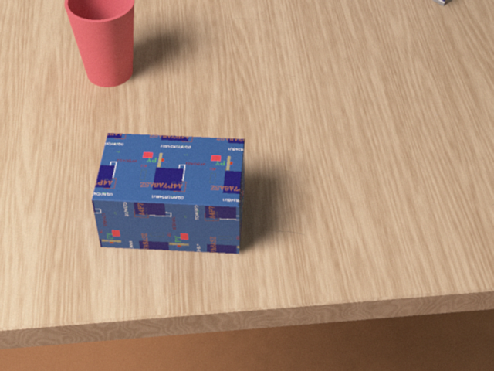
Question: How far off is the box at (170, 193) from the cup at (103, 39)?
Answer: Somewhere around 203 millimetres.

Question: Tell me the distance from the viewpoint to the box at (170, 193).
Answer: Somewhere near 682 millimetres.

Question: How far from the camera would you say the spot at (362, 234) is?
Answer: Looks like 734 millimetres.

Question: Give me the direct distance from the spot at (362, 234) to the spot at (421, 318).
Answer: approx 1102 millimetres

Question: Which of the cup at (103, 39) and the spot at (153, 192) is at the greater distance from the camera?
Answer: It's the cup at (103, 39).

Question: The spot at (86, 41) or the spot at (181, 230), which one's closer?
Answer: The spot at (181, 230).

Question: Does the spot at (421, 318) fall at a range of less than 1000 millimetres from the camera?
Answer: no

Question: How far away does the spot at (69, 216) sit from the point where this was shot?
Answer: About 745 millimetres from the camera.

